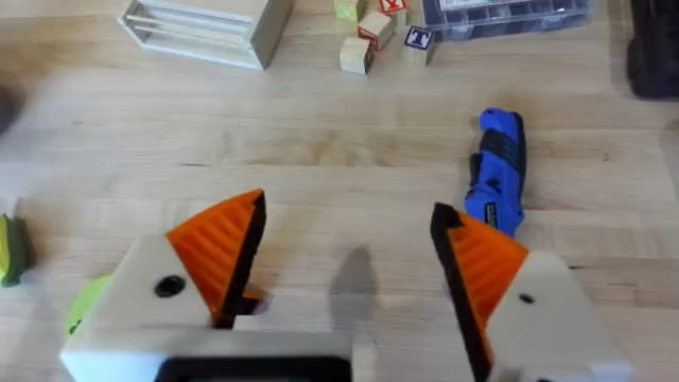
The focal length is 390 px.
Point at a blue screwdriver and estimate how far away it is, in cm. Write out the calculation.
Pixel: (501, 175)
Edges: (470, 167), (524, 176)
Size in the image = √((524 − 470)² + (176 − 167)²) = 55 px
Physical size ≈ 5.2 cm
Depth = focal length × physical size ÷ size in the image = 390 × 5.2 ÷ 55 = 36.9 cm
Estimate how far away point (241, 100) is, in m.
0.48
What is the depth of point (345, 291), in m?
0.39
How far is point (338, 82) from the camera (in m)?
0.47
